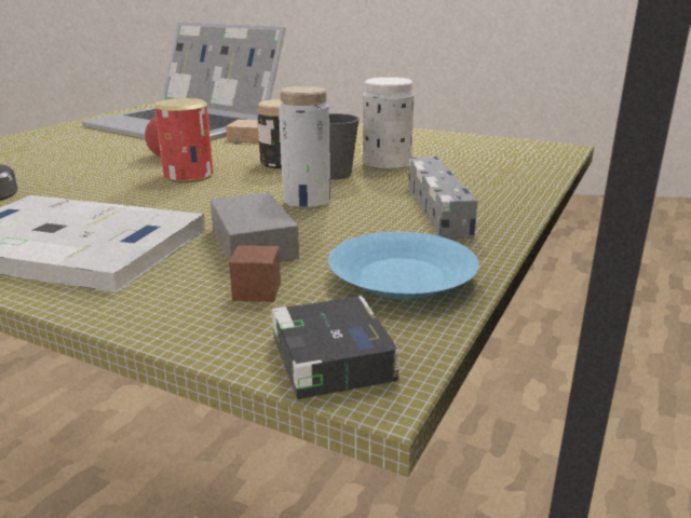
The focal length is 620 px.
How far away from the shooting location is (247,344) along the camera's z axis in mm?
500

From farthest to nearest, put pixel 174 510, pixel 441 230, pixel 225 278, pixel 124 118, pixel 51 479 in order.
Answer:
pixel 51 479 > pixel 174 510 > pixel 124 118 > pixel 441 230 > pixel 225 278

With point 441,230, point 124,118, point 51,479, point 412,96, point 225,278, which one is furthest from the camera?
point 51,479

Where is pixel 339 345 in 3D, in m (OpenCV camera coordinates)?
(-0.004, 0.063, 0.446)

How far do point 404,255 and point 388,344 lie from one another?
0.697ft

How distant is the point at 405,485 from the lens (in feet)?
5.358

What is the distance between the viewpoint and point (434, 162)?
2.731 feet

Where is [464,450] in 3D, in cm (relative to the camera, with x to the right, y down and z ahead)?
(33.7, 54.2, 175.2)

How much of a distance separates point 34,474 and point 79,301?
137.0 cm

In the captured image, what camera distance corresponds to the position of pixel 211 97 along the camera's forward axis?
1328 mm

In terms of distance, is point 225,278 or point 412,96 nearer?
point 225,278

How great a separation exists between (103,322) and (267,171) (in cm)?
47.5

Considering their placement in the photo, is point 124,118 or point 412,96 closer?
point 412,96

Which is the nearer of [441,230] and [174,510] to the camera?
[441,230]

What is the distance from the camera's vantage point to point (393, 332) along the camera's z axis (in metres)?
0.516

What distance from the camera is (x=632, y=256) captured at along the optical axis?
0.277 m

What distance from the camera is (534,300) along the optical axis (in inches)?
101.30

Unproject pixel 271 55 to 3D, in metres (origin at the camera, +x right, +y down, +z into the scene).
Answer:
(-0.149, -0.409, 1.245)

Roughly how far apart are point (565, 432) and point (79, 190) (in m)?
0.760

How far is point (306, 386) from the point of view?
16.95 inches

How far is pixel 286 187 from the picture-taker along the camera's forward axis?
2.592 ft

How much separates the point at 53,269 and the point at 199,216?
0.566 ft

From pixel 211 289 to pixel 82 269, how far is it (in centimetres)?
12.3
